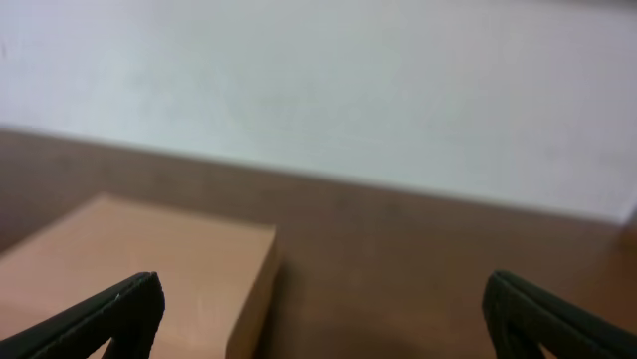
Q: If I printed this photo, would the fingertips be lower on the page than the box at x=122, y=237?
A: Yes
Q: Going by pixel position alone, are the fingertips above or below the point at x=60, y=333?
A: Above
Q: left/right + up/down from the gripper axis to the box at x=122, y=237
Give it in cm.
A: Left: 17.2 centimeters, down: 9.5 centimeters
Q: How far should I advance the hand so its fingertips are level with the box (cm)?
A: 16.4 centimeters
